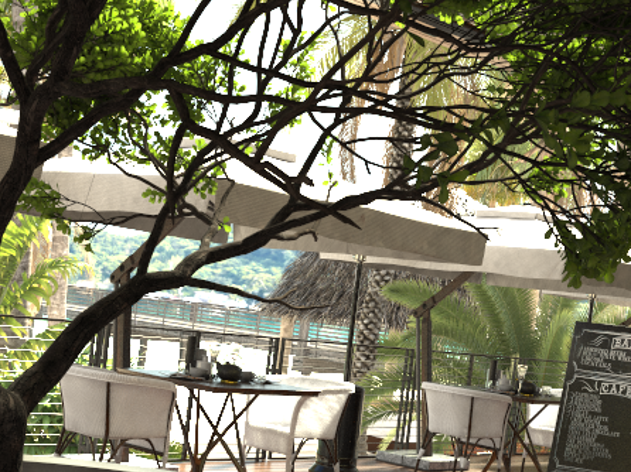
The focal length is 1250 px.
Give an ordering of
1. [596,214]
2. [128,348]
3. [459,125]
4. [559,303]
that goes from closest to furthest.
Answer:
[459,125] → [596,214] → [128,348] → [559,303]

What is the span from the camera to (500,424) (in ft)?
32.1

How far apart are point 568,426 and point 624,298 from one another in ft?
12.5

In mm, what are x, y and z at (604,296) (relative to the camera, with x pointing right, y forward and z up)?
(2840, 12303, -594)

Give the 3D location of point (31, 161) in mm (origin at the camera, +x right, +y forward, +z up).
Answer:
(-423, 1879, 110)

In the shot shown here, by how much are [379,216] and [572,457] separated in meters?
2.52

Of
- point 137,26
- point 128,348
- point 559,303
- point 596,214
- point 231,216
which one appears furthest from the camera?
point 559,303

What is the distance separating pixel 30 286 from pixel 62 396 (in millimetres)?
7033

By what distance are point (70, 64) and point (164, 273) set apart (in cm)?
88

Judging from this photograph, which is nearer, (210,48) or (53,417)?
(210,48)

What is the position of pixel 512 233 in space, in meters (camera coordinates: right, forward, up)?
(1.50, 9.57, 0.01)

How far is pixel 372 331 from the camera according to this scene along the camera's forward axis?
1757cm

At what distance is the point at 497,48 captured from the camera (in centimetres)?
204

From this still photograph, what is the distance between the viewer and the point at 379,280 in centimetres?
1759

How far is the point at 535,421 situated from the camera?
35.9 feet

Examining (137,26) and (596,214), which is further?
(137,26)

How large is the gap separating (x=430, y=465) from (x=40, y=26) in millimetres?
7587

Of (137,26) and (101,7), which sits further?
(137,26)

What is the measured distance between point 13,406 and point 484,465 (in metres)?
9.54

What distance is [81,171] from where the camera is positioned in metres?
7.04

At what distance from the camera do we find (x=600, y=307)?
17508 millimetres

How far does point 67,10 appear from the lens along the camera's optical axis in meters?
1.97

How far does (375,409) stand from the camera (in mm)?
17019
